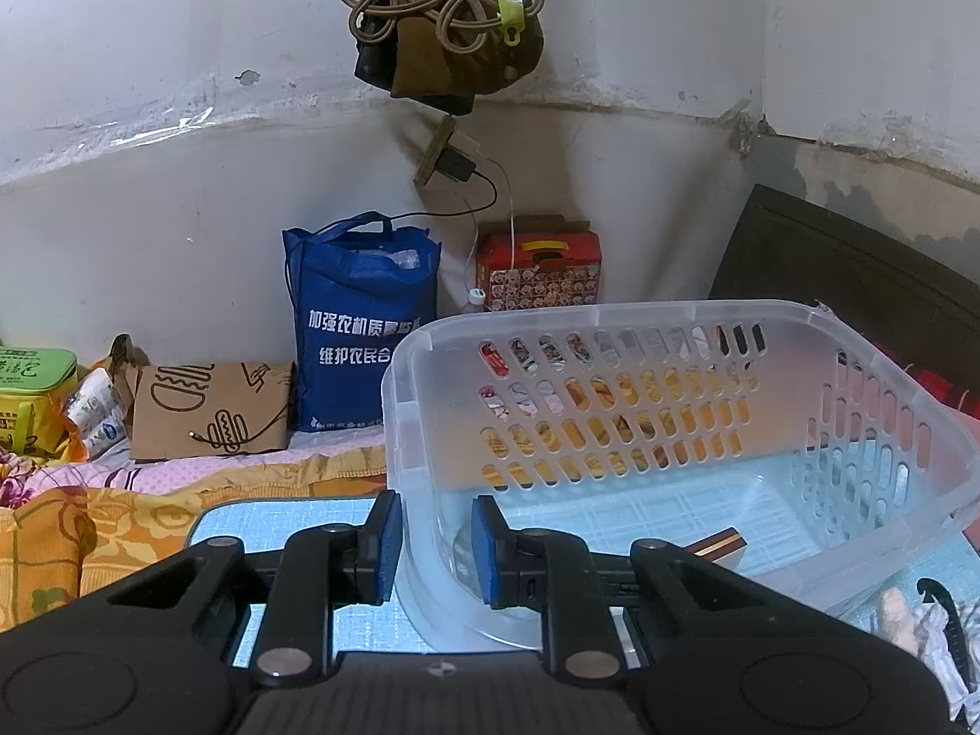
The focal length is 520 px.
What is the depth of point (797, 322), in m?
0.280
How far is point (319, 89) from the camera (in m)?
0.776
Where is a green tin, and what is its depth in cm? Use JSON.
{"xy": [11, 397], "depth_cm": 69.4}
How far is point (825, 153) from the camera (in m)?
0.866
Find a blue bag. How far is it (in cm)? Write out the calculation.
Position in the image: (361, 320)
Endpoints: (359, 214), (375, 424)
Apparent size = sqrt((375 - 359)**2 + (424 - 214)**2) = 211 px
True size ~ 38.1 cm
Distance = focal length * true size / apparent size = 520 * 38.1 / 211 = 93.9 cm
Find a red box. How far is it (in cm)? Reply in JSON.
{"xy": [542, 275], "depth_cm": 103.1}
